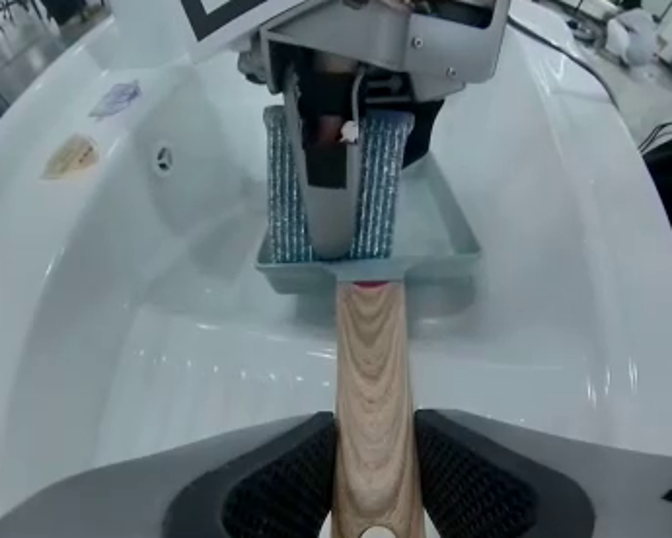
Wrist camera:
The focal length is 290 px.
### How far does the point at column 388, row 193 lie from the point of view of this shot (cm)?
around 16.5 cm

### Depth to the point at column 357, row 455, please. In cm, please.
around 9.9 cm

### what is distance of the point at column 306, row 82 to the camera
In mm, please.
around 119 mm

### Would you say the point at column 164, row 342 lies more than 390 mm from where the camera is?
no

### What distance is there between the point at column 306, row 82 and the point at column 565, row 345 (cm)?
around 19.3 cm

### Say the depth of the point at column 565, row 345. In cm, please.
around 13.6 cm

